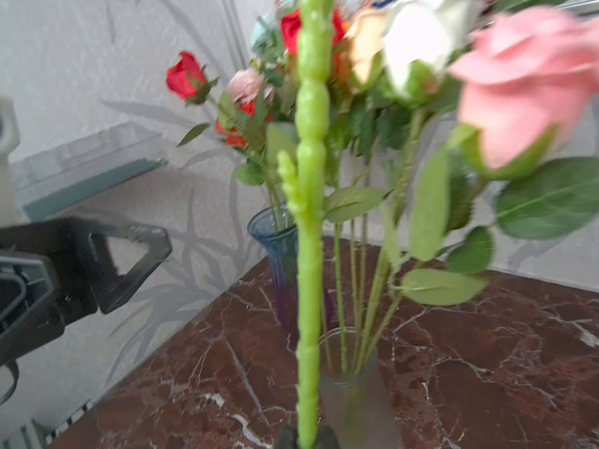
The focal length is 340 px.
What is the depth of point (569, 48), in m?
0.117
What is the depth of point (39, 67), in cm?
58.7
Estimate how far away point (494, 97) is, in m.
0.131
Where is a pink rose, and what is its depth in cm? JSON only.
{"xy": [543, 58], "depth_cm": 11.9}
